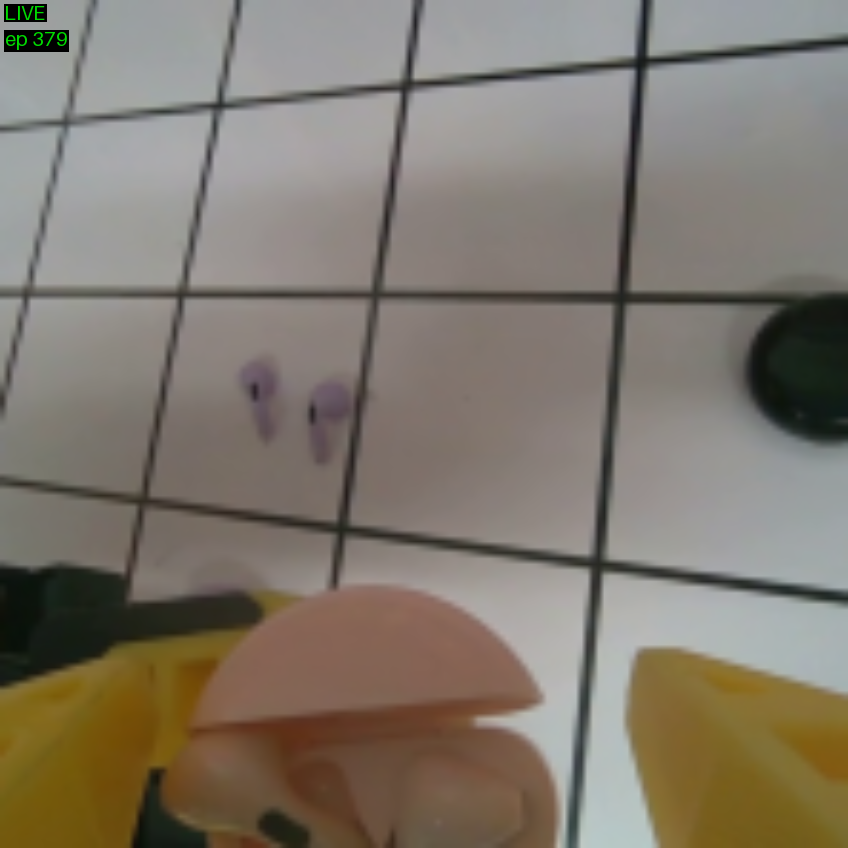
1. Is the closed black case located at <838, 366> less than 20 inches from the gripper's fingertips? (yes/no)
yes
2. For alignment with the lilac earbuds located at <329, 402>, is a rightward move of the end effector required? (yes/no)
no
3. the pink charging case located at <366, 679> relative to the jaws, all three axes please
left by 0.1 inches, then up by 0.2 inches, then back by 0.1 inches
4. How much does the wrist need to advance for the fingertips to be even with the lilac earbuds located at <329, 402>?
about 7.7 inches
